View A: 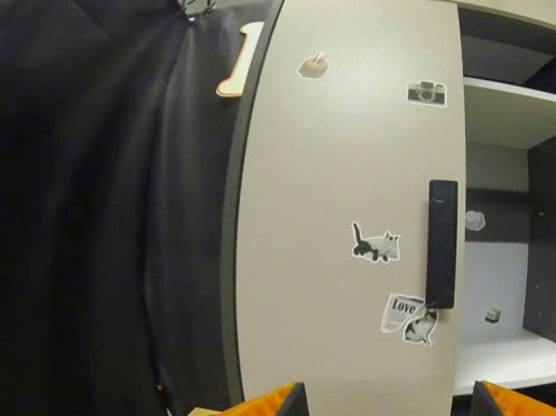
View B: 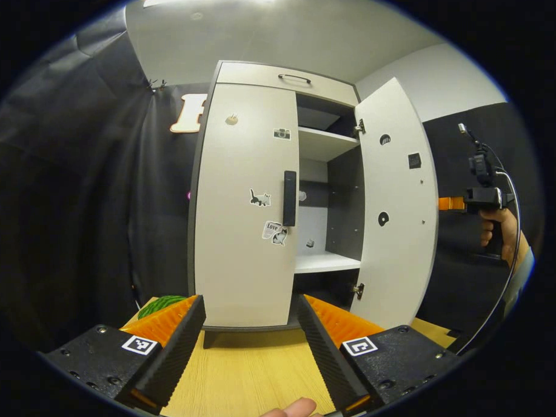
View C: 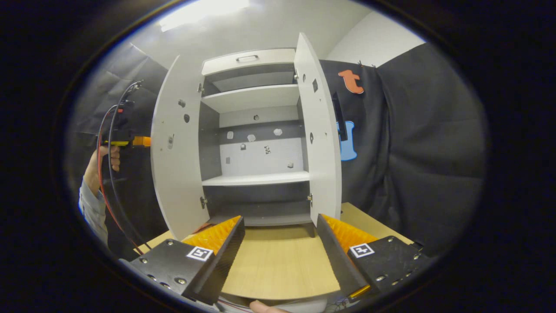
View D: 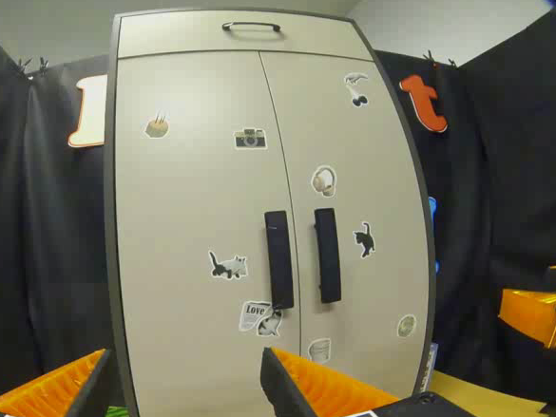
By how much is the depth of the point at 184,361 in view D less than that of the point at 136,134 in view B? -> 31.9 centimeters
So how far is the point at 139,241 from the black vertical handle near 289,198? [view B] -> about 70.3 centimeters
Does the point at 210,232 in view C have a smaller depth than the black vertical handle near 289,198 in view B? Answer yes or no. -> yes
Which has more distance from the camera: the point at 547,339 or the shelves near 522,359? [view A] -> the point at 547,339
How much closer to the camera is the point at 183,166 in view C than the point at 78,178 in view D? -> 26.4 centimeters
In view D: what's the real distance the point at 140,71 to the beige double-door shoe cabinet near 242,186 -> about 26.5 centimeters
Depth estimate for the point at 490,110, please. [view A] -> about 40.8 centimeters
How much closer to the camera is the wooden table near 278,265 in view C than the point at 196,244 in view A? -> 40.5 centimeters
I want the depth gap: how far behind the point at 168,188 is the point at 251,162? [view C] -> about 54.5 centimeters
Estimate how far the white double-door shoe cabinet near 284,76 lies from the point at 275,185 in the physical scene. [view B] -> about 42.9 centimeters
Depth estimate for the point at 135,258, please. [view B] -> about 66.8 centimeters
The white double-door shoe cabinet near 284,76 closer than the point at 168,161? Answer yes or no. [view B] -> yes
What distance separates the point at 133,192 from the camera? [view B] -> about 67.9 centimeters
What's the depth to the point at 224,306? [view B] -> about 40.4 centimeters
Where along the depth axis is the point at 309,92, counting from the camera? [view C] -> about 40.9 centimeters
